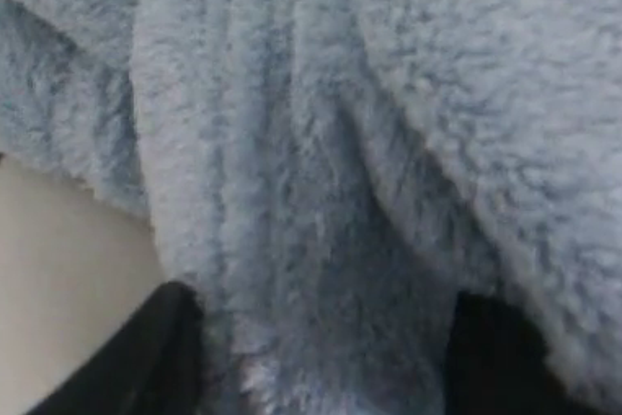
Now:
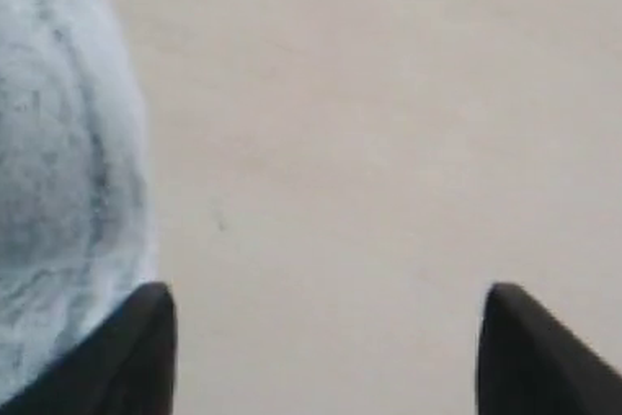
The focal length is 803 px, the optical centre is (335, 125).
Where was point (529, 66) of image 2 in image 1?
out of view
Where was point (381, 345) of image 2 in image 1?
out of view
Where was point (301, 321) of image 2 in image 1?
out of view
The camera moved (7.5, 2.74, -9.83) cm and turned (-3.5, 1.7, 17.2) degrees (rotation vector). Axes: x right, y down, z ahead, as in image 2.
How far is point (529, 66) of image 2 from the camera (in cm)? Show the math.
In image 1: out of view, so can't triangulate
Depth ~ 28.6 cm
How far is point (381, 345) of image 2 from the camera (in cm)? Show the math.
In image 1: out of view, so can't triangulate
Depth ~ 25.9 cm
